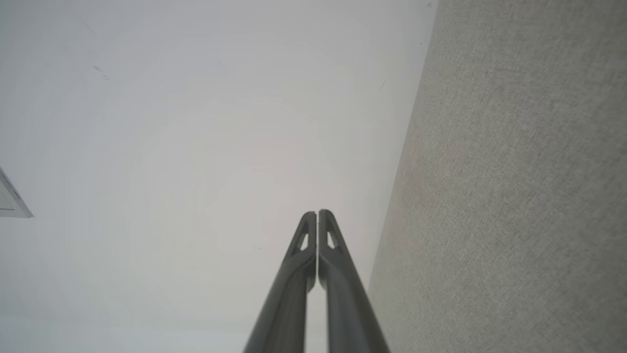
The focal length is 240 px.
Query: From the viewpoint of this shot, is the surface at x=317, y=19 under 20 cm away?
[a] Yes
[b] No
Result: b
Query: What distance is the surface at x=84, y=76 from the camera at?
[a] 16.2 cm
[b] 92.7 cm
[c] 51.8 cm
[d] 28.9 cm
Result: c
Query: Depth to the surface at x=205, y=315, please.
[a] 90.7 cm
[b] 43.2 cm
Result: a
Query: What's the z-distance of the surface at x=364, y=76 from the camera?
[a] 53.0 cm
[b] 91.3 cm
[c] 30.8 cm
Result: a
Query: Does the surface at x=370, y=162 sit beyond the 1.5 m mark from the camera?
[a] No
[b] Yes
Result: a
